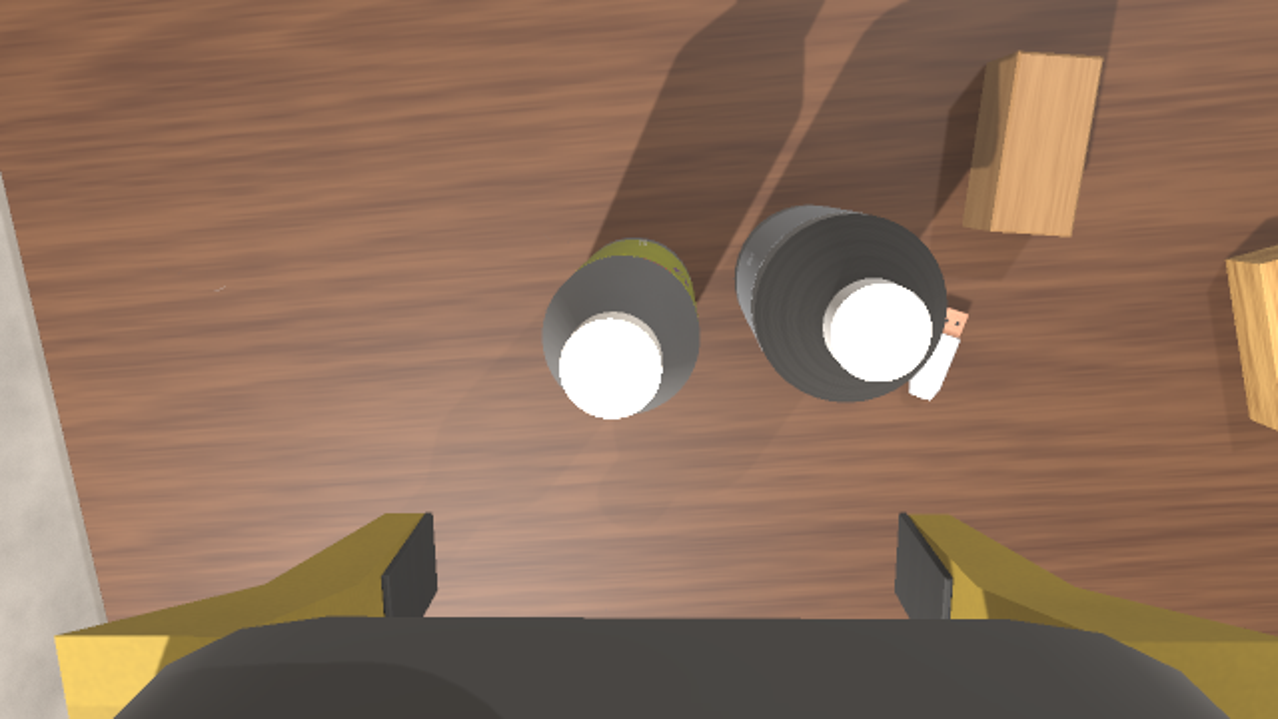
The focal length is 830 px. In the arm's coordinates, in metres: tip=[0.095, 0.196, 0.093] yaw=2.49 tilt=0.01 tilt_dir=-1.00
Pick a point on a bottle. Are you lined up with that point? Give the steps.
Bottle: at (616, 342)
Spot straight below the gripper: (668, 377)
Error right in the picture ≈ -0.016 m
Error up in the picture ≈ 0.017 m
Picture right, in the arm's axes = (cos(yaw), sin(yaw)) = (cos(2.49), sin(2.49)) = (-0.795, 0.606)
Picture up, in the arm's axes = (-sin(yaw), cos(yaw)) = (-0.606, -0.795)
Move = error right × picture right + error up × picture up = -0.016 × (-0.795, 0.606) + 0.017 × (-0.606, -0.795) = (0.002, -0.023) m
Target = tip + move = (0.095, 0.196) + (0.002, -0.023) = (0.097, 0.173) m
Distance to move = √(0.002² + (-0.023)²) = 0.023 m
Lined up (within 0.02 m)? 0.023 ≥ 0.02, so no
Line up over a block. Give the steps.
Block: at (1031, 142)
Spot straight below the gripper: (668, 377)
Error right in the picture ≈ 0.147 m
Error up in the picture ≈ 0.077 m
Picture right, in the arm's axes = (cos(yaw), sin(yaw)) = (cos(2.49), sin(2.49)) = (-0.795, 0.606)
Picture up, in the arm's axes = (-sin(yaw), cos(yaw)) = (-0.606, -0.795)
Move = error right × picture right + error up × picture up = 0.147 × (-0.795, 0.606) + 0.077 × (-0.606, -0.795) = (-0.164, 0.028) m
Target = tip + move = (0.095, 0.196) + (-0.164, 0.028) = (-0.069, 0.224) m
Distance to move = √((-0.164)² + 0.028²) = 0.166 m
Lined up already (within 0.02 m)? 0.166 ≥ 0.02, so no
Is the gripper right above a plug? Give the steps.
Plug: at (941, 360)
Spot straight below the gripper: (668, 377)
Error right in the picture ≈ 0.126 m
Error up in the picture ≈ -0.020 m, after correcting for the viewing angle (in raw pixels, the point is above the landing spot)
Picture right, in the arm's axes = (cos(yaw), sin(yaw)) = (cos(2.49), sin(2.49)) = (-0.795, 0.606)
Picture up, in the arm's axes = (-sin(yaw), cos(yaw)) = (-0.606, -0.795)
Move = error right × picture right + error up × picture up = 0.126 × (-0.795, 0.606) + (-0.020) × (-0.606, -0.795) = (-0.088, 0.092) m
Target = tip + move = (0.095, 0.196) + (-0.088, 0.092) = (0.007, 0.288) m
Distance to move = √((-0.088)² + 0.092²) = 0.127 m
Lined up (within 0.02 m)? 0.127 ≥ 0.02, so no
